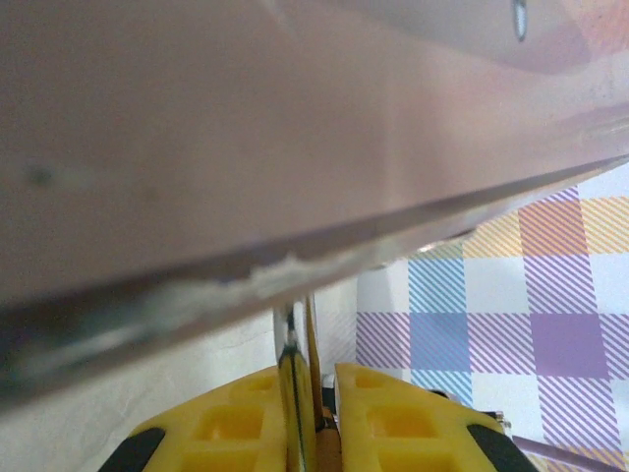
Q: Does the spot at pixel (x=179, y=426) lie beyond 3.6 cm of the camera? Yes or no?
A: Yes.
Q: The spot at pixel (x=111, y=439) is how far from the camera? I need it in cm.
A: 14.9 cm.
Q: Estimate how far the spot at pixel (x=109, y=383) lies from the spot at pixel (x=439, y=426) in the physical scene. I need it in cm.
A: 13.3 cm.
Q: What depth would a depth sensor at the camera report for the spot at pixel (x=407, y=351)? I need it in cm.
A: 61.3 cm.
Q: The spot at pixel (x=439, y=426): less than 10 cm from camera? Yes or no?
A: Yes.
